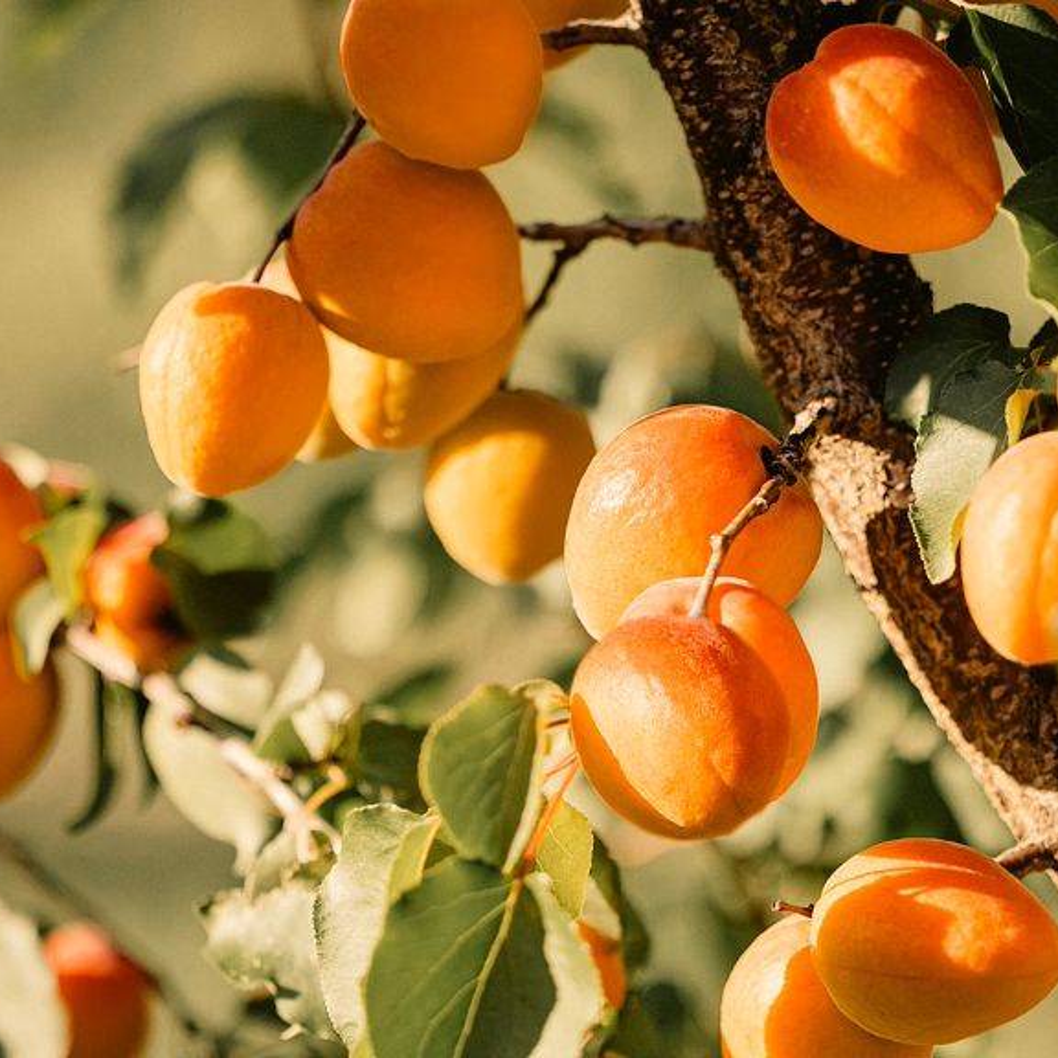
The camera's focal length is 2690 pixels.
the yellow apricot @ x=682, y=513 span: 4.6 centimetres
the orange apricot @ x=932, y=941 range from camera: 48.2 centimetres
